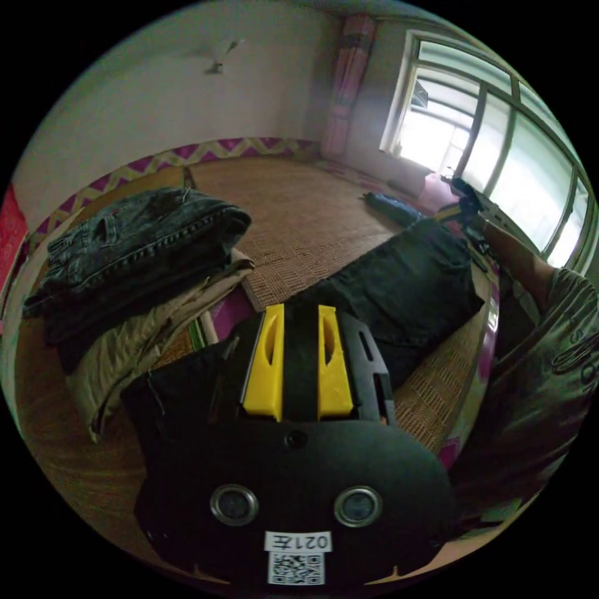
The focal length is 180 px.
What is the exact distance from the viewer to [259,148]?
1366 millimetres

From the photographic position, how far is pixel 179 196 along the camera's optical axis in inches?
9.70

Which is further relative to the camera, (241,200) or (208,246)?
(241,200)

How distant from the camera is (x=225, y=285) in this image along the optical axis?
1.007 feet

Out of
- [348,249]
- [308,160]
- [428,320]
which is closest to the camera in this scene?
[428,320]

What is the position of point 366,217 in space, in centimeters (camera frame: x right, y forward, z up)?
(26.4, 66.0, 36.3)

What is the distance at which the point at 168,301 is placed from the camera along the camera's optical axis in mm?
229

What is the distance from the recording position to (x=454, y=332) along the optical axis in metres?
0.343

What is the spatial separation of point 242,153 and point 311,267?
179.0cm

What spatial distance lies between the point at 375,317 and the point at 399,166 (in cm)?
178.7

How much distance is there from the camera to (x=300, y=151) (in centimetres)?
159.5

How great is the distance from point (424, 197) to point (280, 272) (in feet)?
4.147

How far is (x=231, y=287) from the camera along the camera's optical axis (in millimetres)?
326

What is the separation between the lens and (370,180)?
1.253 meters

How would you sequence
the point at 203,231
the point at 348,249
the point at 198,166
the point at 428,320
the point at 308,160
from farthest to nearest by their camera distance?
the point at 308,160 > the point at 198,166 > the point at 348,249 > the point at 428,320 > the point at 203,231

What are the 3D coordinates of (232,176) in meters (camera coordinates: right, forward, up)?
(-0.418, 0.827, 0.751)

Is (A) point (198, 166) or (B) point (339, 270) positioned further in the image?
(A) point (198, 166)

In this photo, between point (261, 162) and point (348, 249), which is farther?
point (261, 162)

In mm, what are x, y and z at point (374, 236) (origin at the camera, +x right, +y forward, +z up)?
(246, 560, 234)

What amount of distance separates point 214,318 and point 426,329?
414 millimetres

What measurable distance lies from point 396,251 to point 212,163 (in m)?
1.574

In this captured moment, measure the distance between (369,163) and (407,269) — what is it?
175.7 centimetres

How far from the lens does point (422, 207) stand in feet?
3.200
